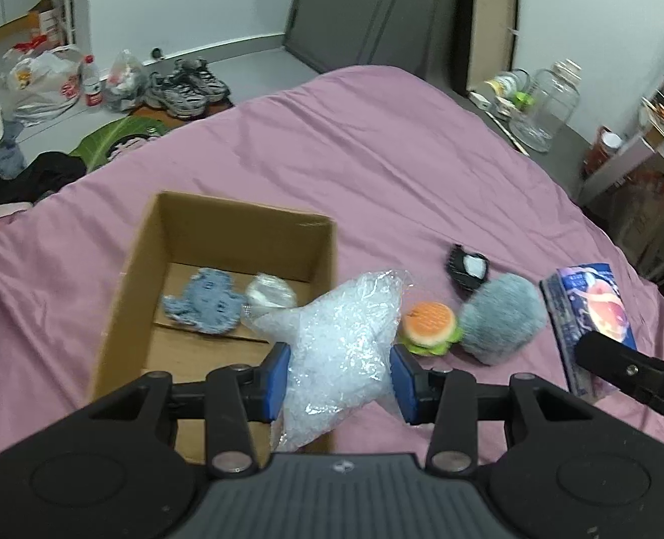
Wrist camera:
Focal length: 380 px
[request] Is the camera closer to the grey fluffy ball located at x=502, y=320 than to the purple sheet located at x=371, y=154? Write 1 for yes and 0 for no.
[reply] 1
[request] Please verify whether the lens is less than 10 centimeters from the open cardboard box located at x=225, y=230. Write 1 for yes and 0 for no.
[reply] 0
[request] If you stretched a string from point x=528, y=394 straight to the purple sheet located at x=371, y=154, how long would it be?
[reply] 45.2 centimeters
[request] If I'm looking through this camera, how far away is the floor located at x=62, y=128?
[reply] 95.3 centimeters
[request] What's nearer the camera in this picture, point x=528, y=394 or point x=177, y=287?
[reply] Point x=528, y=394
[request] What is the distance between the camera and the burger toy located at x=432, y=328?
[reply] 32.8 centimeters
